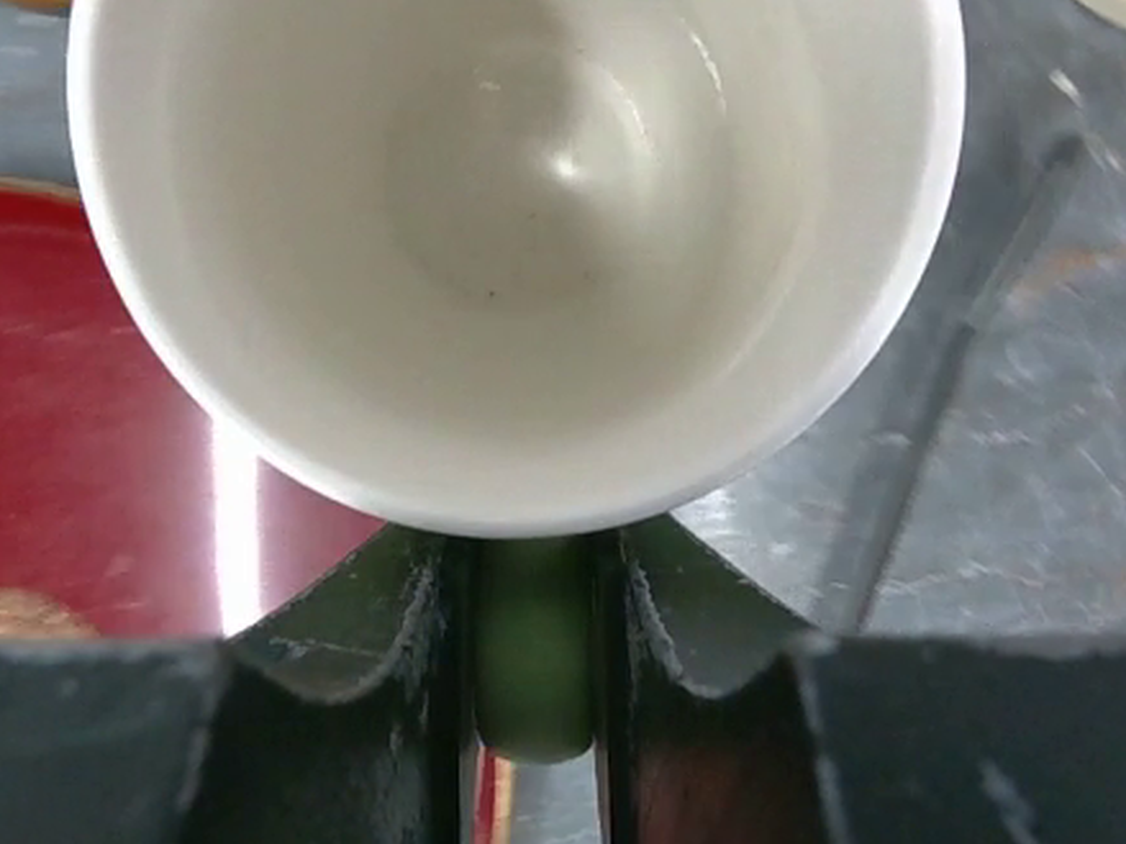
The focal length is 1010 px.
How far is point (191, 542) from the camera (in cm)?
28.5
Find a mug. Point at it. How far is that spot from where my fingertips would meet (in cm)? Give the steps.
Where the fingertips would meet: at (532, 458), depth ~ 14.9 cm
Mug: at (514, 60), depth ~ 14.6 cm
Forward = object depth - fingertip depth = 14.6 - 14.9 = -0.3 cm
Right of the fingertips ~ -0.3 cm
Down from the fingertips ~ -5.8 cm
Total distance = sqrt(forward**2 + right**2 + down**2) = sqrt((-0.3)**2 + (-0.3)**2 + (-5.8)**2) = 5.8 cm
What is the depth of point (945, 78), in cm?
8.9
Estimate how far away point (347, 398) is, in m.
0.111
